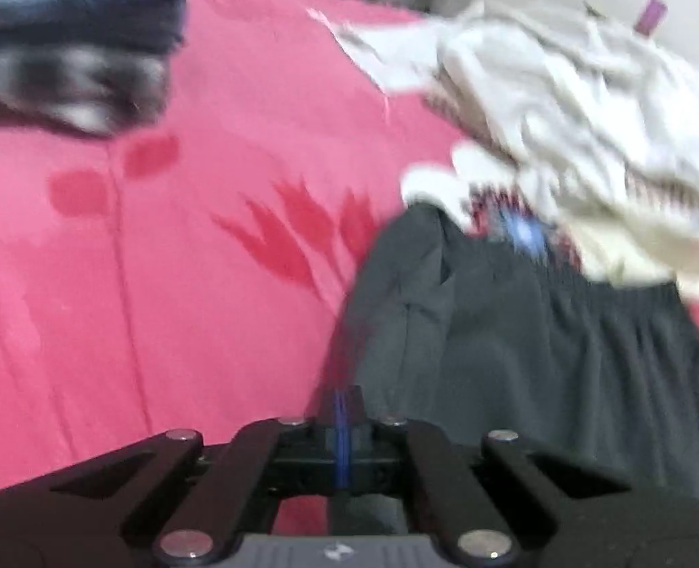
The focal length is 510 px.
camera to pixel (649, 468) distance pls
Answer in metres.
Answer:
I'd say 0.272 m.
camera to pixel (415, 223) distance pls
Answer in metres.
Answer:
I'd say 0.355 m.
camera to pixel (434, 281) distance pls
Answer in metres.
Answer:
I'd say 0.324 m.
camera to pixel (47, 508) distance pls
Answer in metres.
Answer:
I'd say 0.062 m.
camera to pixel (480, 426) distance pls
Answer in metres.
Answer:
I'd say 0.274 m.
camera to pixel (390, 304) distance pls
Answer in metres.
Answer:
I'd say 0.299 m.
